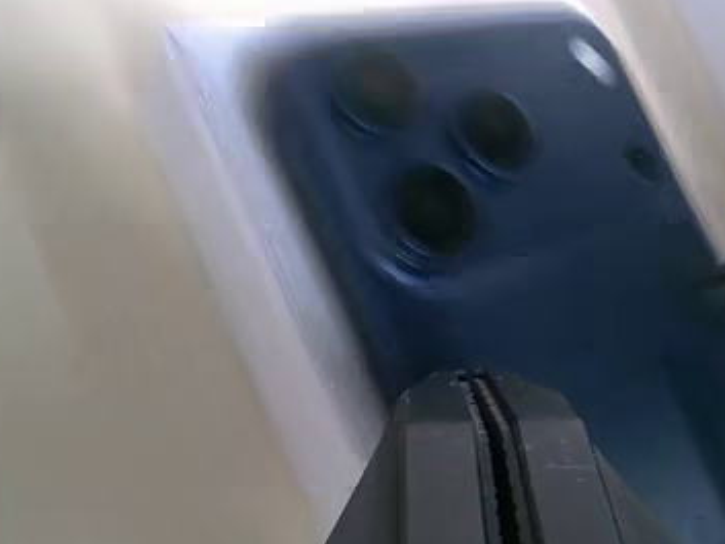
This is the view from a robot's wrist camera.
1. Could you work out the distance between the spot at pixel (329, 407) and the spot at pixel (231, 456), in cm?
Around 1.8cm.
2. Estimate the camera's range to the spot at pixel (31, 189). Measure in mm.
117mm from the camera.
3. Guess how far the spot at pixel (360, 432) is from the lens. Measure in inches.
It's roughly 4.1in from the lens.
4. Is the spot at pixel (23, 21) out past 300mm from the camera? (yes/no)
no
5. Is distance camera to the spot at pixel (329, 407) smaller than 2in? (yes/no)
no
